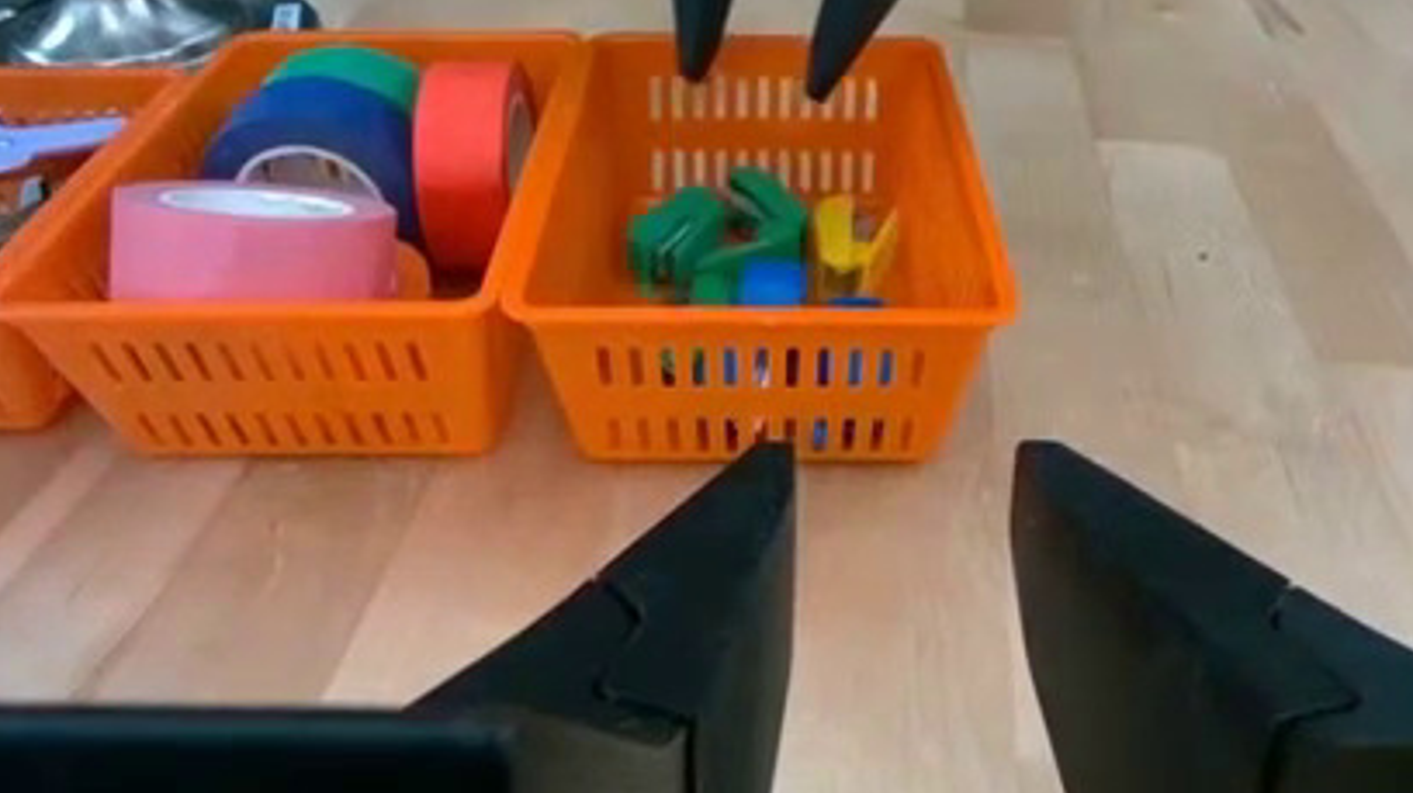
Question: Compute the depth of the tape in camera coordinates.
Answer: 26.0 cm.

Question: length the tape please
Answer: 6.7 cm.

